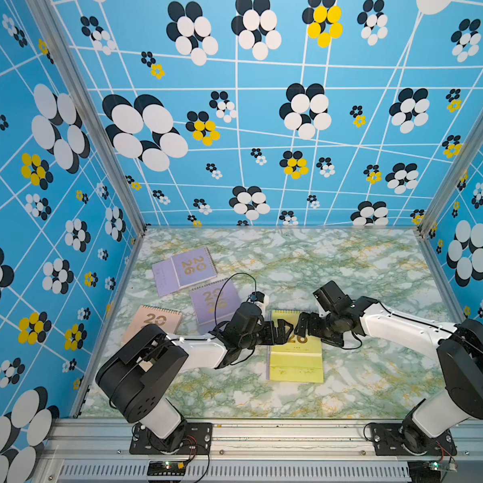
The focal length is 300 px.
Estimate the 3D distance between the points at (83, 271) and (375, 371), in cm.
91.8
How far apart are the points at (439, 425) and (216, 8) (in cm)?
105.6
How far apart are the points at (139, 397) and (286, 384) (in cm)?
49.5
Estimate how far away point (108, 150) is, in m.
0.97
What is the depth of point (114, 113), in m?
0.90
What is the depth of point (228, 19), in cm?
73.8
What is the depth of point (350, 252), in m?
1.15
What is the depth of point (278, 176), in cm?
109.1
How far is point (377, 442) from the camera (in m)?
0.74
